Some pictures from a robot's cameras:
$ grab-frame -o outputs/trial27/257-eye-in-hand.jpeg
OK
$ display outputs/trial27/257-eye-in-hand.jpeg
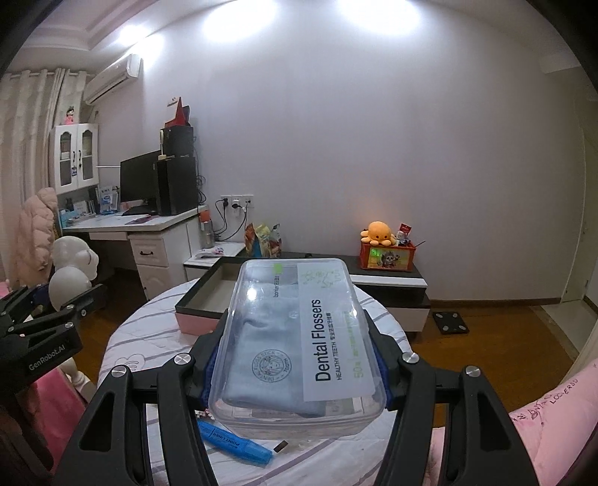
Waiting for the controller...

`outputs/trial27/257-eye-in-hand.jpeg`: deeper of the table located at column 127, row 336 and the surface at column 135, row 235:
The surface at column 135, row 235
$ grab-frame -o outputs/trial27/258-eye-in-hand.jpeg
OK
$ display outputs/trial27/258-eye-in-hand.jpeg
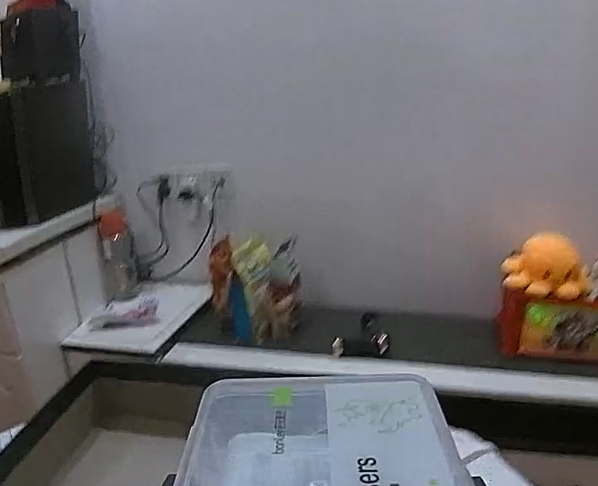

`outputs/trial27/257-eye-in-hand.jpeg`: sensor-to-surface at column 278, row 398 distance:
66 mm
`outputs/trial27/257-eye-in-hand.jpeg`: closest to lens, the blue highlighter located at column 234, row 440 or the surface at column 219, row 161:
The blue highlighter located at column 234, row 440
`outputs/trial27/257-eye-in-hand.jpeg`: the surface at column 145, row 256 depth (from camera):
1195 mm
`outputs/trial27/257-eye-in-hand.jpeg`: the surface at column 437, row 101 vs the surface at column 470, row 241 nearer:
The surface at column 437, row 101
